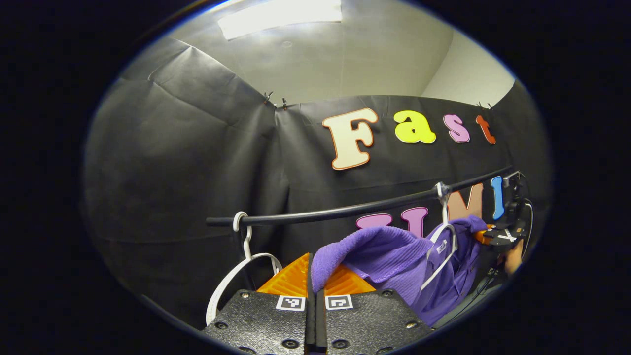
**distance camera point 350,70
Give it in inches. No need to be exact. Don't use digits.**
Fifty-two inches

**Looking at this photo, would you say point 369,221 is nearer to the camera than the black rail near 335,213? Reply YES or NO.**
NO

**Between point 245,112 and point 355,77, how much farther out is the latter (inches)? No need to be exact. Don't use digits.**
Thirty-six inches

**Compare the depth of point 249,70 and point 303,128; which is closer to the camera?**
Point 303,128

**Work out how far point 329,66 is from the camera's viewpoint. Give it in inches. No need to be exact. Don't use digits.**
Fifty inches

